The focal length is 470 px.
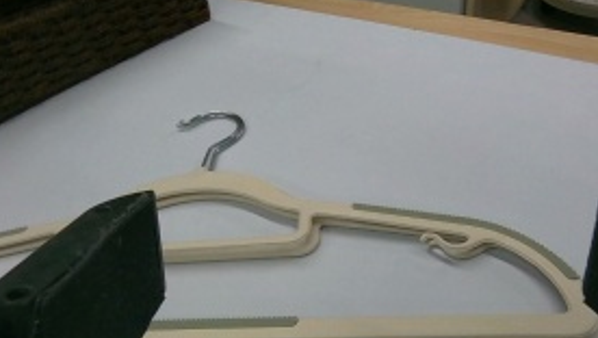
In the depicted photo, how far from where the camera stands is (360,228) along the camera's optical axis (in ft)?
0.876

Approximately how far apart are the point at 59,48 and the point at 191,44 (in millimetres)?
126

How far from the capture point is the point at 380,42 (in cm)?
45.1

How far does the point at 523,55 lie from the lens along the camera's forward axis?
392 millimetres

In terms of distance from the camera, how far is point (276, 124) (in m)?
0.366

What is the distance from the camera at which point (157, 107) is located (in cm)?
41.3

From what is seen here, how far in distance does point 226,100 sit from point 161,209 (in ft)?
0.432

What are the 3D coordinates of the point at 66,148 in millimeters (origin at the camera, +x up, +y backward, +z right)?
(16, -381, -182)

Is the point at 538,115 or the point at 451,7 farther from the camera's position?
the point at 451,7

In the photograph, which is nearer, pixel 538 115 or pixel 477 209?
pixel 477 209

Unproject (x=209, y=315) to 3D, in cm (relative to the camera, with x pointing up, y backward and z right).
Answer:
(-7.3, -23.7, -4.5)

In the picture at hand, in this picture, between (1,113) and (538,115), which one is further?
(1,113)

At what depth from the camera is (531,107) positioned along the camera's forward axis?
0.332 meters

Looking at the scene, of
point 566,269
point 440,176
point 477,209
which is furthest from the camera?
point 440,176

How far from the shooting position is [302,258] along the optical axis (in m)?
0.256

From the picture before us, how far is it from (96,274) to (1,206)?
0.316 m

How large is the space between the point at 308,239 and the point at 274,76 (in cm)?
20.6

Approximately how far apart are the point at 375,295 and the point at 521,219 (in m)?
0.094

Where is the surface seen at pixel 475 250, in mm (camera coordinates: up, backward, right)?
(-43, -241, 93)

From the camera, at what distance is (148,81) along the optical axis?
453mm

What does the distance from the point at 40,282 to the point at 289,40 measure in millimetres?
445

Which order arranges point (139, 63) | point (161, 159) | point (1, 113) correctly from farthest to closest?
1. point (139, 63)
2. point (1, 113)
3. point (161, 159)

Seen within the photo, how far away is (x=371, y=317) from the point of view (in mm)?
219
